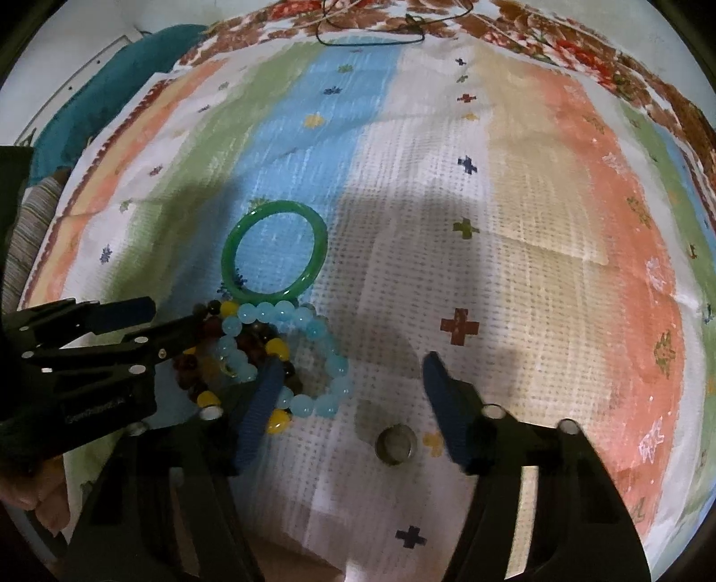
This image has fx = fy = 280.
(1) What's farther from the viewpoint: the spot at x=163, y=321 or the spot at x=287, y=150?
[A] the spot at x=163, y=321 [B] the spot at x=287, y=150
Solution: [B]
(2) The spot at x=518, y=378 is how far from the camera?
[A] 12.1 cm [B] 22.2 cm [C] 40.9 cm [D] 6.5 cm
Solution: [A]
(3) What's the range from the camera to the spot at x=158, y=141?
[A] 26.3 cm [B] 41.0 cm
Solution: [A]
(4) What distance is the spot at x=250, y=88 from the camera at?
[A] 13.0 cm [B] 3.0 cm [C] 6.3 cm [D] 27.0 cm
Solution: [D]
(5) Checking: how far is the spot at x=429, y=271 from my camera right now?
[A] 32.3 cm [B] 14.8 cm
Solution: [B]
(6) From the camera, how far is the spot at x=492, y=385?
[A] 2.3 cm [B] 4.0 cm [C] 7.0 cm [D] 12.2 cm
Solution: [D]
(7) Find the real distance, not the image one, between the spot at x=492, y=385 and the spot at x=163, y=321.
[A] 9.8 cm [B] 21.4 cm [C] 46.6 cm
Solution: [B]
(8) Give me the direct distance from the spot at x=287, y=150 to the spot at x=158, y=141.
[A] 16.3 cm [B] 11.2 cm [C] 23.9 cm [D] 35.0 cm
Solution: [C]
